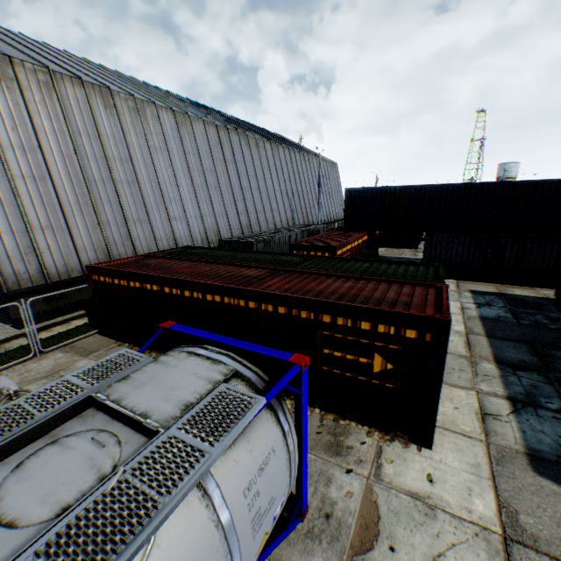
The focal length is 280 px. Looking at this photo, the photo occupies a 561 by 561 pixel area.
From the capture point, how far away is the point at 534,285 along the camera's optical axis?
16391mm

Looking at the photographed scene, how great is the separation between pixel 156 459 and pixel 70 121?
17161 mm

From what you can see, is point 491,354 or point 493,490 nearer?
point 493,490

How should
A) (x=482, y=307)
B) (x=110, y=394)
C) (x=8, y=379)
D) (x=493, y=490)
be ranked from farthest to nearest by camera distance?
(x=482, y=307) → (x=8, y=379) → (x=493, y=490) → (x=110, y=394)

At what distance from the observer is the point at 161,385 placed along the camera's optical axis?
3.62 meters

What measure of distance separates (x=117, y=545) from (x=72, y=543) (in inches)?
12.8

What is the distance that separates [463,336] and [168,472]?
11714 mm

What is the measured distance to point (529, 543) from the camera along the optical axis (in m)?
4.36

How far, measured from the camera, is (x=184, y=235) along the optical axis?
1888cm

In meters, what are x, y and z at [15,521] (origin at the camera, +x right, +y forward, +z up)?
(-2.11, 2.24, -1.92)

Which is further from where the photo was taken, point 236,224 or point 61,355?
point 236,224

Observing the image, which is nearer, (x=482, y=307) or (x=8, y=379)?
(x=8, y=379)

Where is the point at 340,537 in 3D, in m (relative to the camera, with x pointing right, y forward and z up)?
(0.96, 4.50, -4.13)

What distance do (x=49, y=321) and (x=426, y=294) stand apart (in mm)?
14509

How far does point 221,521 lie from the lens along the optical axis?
2.78 m

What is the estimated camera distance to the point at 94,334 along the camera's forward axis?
11820 mm

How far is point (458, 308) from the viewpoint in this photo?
534 inches

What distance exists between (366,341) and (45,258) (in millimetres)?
13761

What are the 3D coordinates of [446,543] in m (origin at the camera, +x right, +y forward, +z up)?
(2.60, 4.40, -4.12)

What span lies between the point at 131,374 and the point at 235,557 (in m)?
2.43

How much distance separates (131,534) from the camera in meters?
1.98

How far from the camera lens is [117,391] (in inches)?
139

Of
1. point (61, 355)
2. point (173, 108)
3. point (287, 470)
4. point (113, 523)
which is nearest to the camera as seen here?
point (113, 523)
